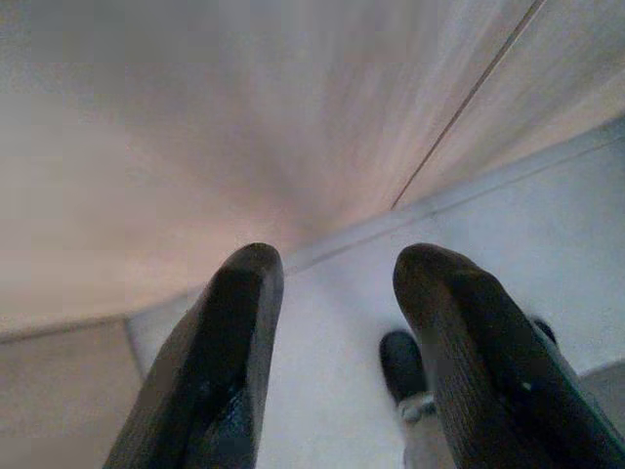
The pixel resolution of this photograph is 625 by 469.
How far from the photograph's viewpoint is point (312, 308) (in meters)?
0.68

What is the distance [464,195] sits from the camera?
700mm

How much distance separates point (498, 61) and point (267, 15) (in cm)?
16.1

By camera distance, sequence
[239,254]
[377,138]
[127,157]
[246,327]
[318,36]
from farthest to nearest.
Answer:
[377,138]
[127,157]
[318,36]
[239,254]
[246,327]

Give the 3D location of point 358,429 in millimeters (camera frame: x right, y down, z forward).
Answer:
(70, 330, 663)

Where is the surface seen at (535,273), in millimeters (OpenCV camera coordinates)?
(378, 70, 684)

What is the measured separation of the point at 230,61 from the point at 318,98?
6.1 cm

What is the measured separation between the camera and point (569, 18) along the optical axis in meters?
0.20

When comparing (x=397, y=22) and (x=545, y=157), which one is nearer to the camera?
(x=397, y=22)

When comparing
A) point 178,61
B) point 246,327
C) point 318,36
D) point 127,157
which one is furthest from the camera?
point 127,157

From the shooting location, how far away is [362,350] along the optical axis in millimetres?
674

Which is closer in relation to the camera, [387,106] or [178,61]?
[178,61]

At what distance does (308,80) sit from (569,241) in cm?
69.0

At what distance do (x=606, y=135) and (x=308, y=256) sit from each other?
1.881ft

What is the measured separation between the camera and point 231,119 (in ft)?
0.56

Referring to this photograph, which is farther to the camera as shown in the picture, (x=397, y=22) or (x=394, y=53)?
(x=394, y=53)

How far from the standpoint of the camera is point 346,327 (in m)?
0.68

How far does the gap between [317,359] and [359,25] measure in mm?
604

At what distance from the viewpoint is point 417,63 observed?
193 mm

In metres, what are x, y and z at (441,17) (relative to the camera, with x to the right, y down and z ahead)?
(0.051, -0.088, 0.162)

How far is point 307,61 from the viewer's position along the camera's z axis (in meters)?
0.15

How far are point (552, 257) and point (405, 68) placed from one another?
2.052 feet

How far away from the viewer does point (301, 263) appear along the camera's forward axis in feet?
2.27
